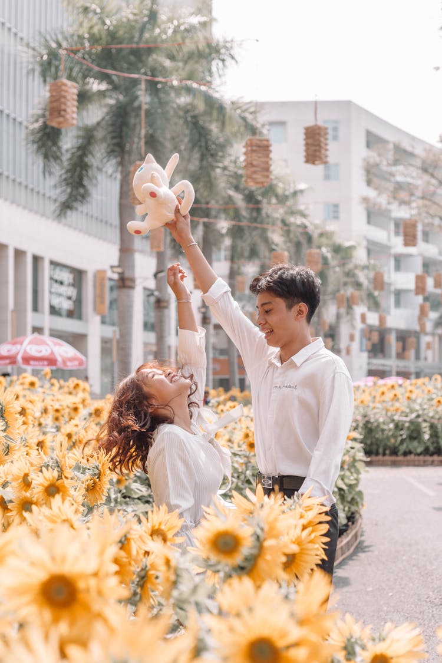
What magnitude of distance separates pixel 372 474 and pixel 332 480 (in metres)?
11.4

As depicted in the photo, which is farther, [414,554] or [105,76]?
[105,76]

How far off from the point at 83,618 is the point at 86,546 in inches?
4.0

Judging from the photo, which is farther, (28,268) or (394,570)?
(28,268)

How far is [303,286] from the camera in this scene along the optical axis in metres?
3.28

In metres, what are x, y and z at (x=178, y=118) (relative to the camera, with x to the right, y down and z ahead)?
(-1.09, -5.42, 22.75)

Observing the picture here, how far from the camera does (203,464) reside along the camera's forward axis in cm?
306

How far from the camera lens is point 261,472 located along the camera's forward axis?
344 centimetres

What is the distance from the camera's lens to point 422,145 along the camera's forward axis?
76.1 meters

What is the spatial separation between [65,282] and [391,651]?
1584 inches

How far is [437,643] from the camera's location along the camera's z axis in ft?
16.3

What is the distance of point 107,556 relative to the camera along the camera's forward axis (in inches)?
44.9

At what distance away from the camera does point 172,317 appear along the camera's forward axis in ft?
175

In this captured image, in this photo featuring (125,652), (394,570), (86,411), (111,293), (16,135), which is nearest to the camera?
(125,652)

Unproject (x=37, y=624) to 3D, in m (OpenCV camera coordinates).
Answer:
(-0.21, 0.34, 1.03)

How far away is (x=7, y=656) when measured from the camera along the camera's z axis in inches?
36.6

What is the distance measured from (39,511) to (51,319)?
37.5m

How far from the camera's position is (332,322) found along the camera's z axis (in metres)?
66.9

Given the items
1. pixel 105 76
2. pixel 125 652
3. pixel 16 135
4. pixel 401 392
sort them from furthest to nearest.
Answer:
pixel 16 135 > pixel 105 76 > pixel 401 392 > pixel 125 652

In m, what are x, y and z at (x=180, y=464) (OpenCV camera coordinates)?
(-0.13, 0.44, 2.97)

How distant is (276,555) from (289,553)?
0.13 metres

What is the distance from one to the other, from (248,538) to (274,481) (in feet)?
6.34

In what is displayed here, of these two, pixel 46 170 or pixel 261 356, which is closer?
pixel 261 356
